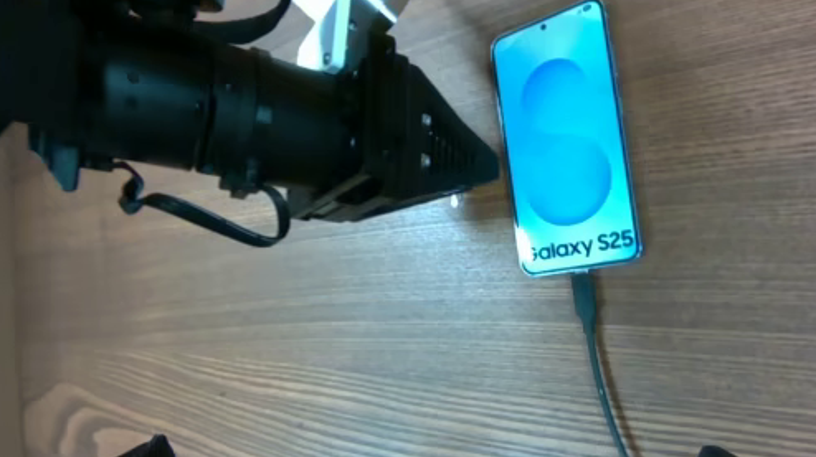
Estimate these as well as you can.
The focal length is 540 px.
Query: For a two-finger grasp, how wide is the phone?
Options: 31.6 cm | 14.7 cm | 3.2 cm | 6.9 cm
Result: 6.9 cm
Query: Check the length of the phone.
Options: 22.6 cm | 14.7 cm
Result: 14.7 cm
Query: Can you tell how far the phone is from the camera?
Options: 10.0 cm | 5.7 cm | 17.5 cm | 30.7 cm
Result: 30.7 cm
